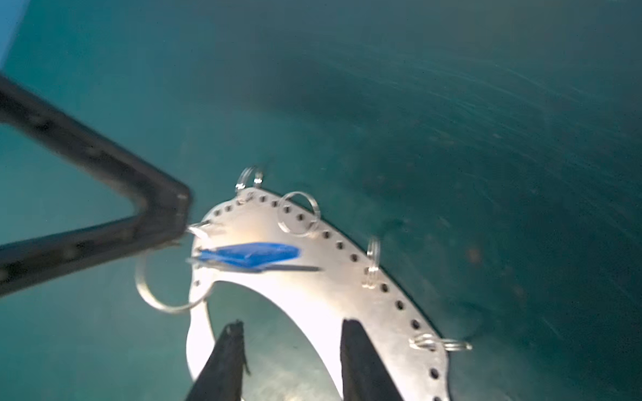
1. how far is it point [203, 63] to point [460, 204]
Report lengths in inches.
8.4 inches
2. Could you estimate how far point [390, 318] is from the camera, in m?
0.187 metres
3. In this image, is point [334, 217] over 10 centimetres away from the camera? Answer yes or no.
Yes
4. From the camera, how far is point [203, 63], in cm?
27.5 centimetres
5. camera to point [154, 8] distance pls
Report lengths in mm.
321 millimetres
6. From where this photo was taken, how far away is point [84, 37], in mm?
379 millimetres
